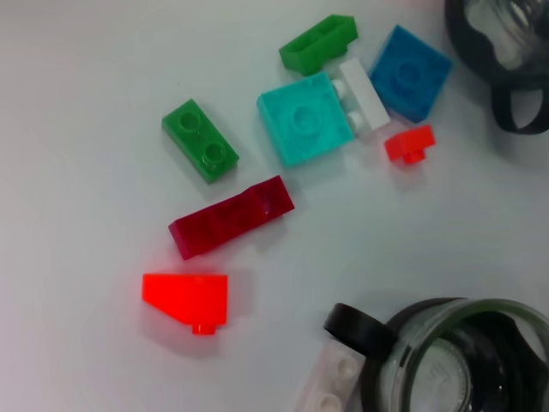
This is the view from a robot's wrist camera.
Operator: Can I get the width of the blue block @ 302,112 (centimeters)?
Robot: 3.3 cm
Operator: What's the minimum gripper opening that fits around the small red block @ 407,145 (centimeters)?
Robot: 2.0 cm
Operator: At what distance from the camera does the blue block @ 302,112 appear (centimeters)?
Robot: 21.7 cm
